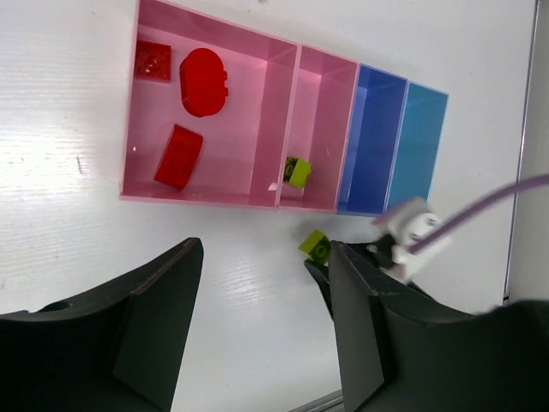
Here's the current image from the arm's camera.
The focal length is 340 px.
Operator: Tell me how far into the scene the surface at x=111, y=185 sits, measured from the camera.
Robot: 34.2 centimetres.
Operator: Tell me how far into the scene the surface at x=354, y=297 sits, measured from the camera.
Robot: 9.3 centimetres.
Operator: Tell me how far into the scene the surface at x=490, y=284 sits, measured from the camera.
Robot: 67.0 centimetres.
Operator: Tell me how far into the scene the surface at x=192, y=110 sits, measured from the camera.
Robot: 33.3 centimetres.
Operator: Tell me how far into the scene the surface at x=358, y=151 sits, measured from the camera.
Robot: 46.1 centimetres.
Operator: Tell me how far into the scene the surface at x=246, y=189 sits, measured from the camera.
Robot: 40.4 centimetres.
